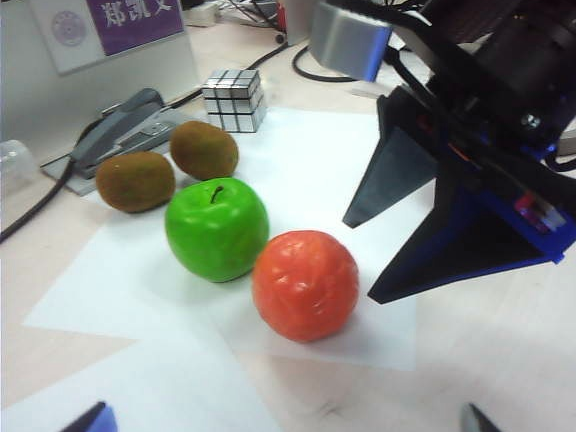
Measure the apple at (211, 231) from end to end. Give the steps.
True size ~ 7.6 cm
Endpoints: (170, 245), (266, 213)
Size in pixels = sqrt((266 - 170)**2 + (245 - 213)**2) = 101 px
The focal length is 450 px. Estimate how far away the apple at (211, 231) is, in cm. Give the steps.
Depth = focal length * true size / size in pixels = 450 * 7.6 / 101 = 33.9 cm
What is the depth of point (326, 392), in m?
0.294
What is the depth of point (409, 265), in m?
0.216
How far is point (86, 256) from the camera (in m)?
0.405
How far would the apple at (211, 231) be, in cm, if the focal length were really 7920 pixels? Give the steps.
Depth = focal length * true size / size in pixels = 7920 * 7.6 / 101 = 596.0 cm
